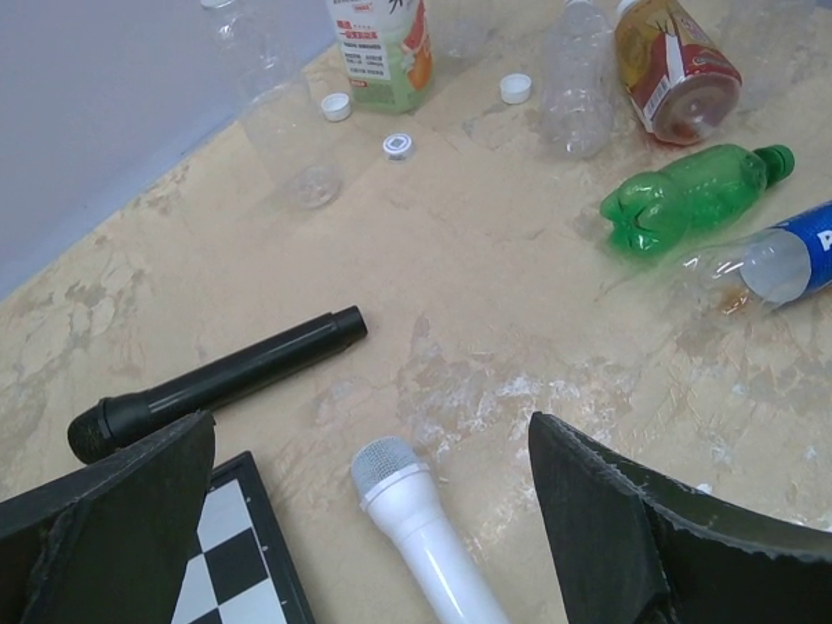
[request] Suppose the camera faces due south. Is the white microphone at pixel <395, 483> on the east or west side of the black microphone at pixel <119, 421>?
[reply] west
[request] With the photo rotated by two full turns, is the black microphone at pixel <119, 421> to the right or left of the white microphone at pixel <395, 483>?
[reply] left
